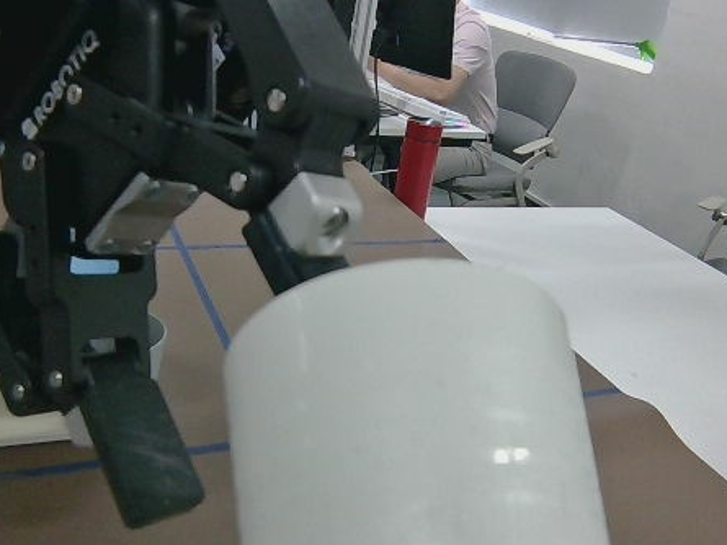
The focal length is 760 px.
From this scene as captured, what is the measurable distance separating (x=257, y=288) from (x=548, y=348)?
2.647 ft

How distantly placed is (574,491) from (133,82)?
14.3 cm

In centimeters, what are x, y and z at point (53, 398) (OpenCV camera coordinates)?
(-9.2, 3.7, 22.4)

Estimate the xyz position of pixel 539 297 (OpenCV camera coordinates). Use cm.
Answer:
(3.2, 0.5, 13.6)

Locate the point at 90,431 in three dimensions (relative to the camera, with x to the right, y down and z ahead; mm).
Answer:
(-77, 45, 213)

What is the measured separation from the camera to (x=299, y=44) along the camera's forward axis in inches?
6.65

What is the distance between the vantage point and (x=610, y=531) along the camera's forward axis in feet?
2.043

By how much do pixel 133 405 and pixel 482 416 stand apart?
133mm

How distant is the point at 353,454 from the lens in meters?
0.112

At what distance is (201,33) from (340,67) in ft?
0.128

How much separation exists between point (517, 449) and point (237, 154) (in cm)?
9.7

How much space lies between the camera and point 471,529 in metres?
0.106

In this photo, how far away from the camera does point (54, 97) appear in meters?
0.207

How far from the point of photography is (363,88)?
0.180m

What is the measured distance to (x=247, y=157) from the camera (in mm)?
174

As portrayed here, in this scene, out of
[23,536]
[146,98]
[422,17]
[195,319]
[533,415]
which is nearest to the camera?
[533,415]

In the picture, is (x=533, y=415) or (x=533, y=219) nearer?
(x=533, y=415)

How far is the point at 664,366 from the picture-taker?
1.120m

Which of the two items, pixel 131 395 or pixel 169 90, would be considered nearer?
pixel 169 90

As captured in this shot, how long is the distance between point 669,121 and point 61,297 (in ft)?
10.590

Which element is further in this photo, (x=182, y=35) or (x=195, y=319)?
(x=195, y=319)

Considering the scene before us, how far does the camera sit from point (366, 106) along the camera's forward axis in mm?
180

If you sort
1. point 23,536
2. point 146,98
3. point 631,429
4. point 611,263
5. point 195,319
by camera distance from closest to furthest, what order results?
point 146,98
point 23,536
point 631,429
point 195,319
point 611,263
